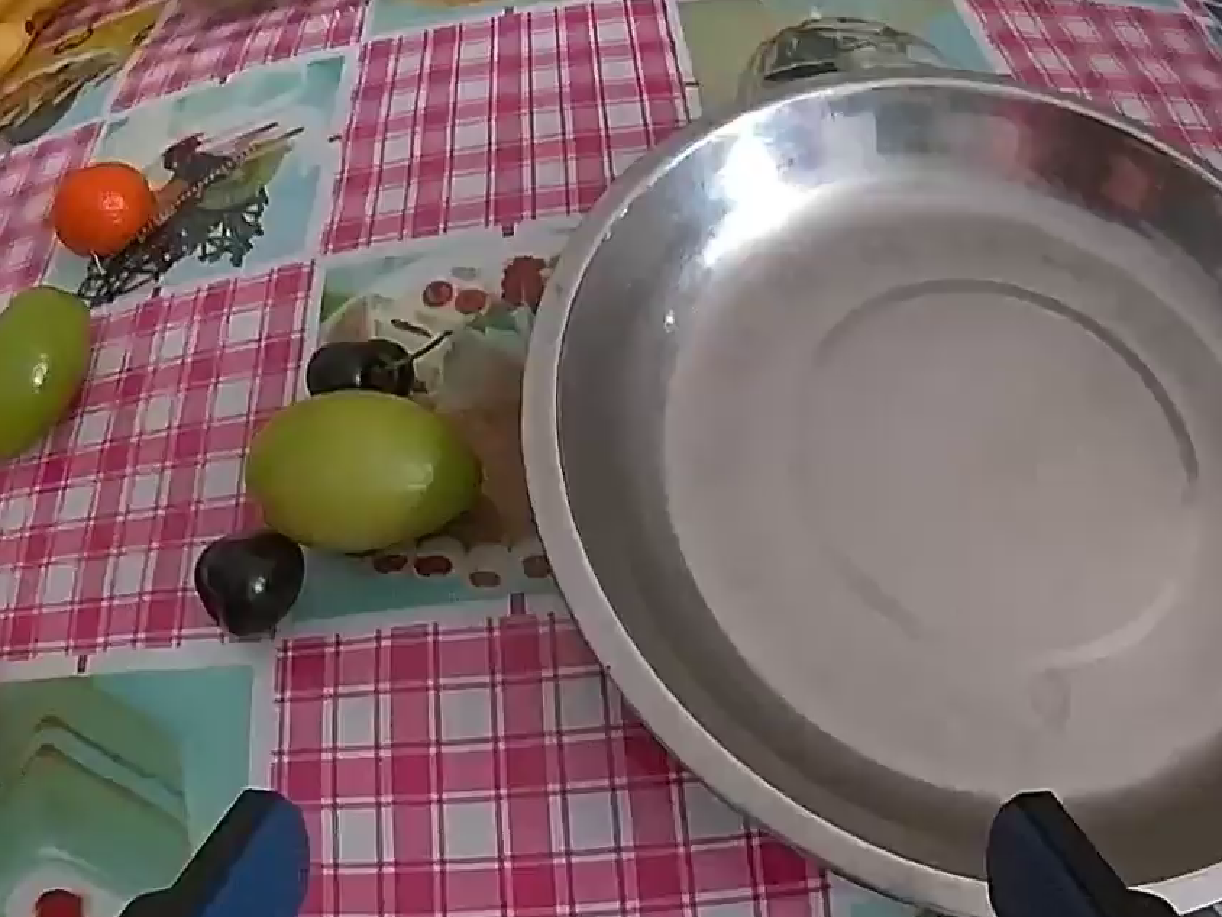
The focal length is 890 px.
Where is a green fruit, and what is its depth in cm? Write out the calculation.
Location: (352, 471)
Edge pixels: (339, 390), (381, 547)
Apparent span = √((381 − 339)² + (547 − 390)²) = 163 px
Actual span ≈ 3.7 cm
Depth = focal length × actual span ÷ apparent span = 890 × 3.7 ÷ 163 = 20.2 cm
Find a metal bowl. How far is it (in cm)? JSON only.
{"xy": [963, 458], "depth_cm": 21.2}
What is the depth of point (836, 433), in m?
0.217
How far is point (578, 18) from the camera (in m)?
0.298
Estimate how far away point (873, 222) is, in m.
0.243
